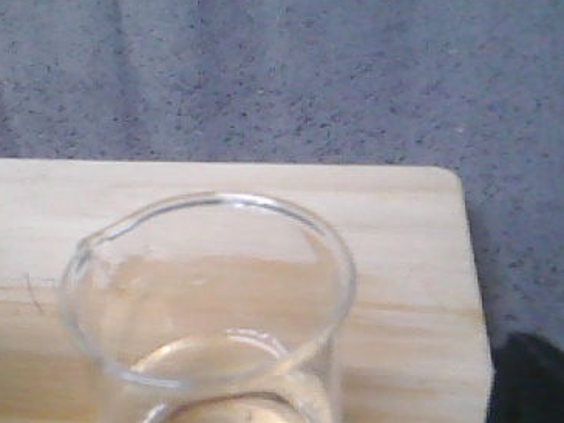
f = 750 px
The point at x=251, y=267 vs the point at x=411, y=155, which is nearer the lens? -> The point at x=251, y=267.
Where along the depth axis is the point at x=158, y=331, counting from the camera? -> ~6.1 inches.
The point at x=282, y=57 is how far from the camera? -> ~15.4 inches.
How far back from the point at x=170, y=272 is the point at x=374, y=345 along the optical axis? -> ~1.7 inches.
Checking: how far is the point at x=14, y=395 from my camera right now? -> ~7.2 inches.
Distance from the point at x=170, y=272 to the point at x=282, y=57? -> ~10.2 inches.
